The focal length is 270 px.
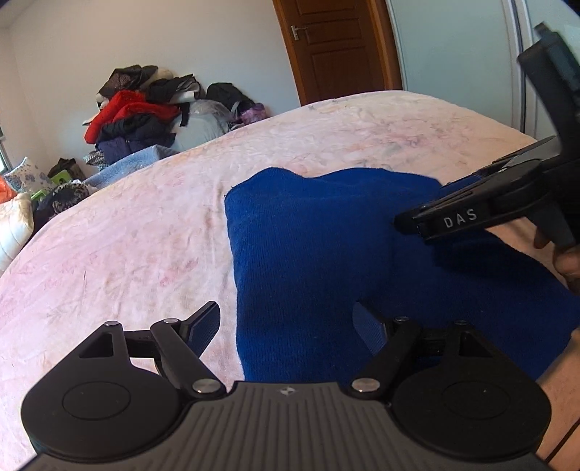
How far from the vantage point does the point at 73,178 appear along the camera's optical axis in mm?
1945

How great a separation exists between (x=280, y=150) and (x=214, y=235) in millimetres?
227

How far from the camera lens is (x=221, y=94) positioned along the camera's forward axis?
6.012ft

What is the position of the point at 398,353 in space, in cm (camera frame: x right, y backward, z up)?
(3.4, -7.2, -3.4)

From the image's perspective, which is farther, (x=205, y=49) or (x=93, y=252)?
(x=205, y=49)

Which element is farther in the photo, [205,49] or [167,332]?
[205,49]

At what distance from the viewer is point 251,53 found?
1.84 metres

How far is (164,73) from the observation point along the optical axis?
66.17 inches

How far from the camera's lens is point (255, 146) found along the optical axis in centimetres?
51.1

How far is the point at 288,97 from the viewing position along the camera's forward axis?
6.953 feet

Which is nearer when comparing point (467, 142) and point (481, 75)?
point (467, 142)

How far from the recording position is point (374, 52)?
75.39 inches

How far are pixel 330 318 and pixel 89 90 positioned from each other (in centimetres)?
271.3

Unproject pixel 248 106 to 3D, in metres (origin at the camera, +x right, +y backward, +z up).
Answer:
(-0.286, -1.890, 1.023)

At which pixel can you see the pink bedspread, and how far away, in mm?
[127,254], 327 mm

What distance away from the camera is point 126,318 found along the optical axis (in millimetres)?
232

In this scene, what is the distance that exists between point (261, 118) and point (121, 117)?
3.390 feet

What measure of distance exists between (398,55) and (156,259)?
4.564 ft

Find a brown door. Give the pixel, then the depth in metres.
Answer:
(337, 47), 1.859 metres

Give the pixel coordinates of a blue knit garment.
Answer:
(326, 254)
